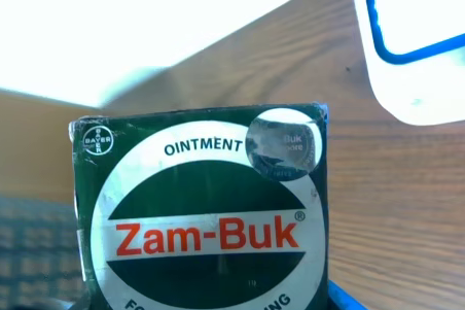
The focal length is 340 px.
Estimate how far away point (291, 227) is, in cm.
7.3
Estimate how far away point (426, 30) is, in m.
0.168
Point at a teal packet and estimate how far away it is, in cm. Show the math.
Location: (202, 179)
Endpoints: (79, 246), (328, 230)
Size in pixels = √((328 - 79)² + (246 - 230)²) = 250 px
Real size ≈ 5.6 cm
Distance from the camera = focal length × real size / size in pixels = 340 × 5.6 / 250 = 7.6 cm
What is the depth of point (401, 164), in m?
0.243
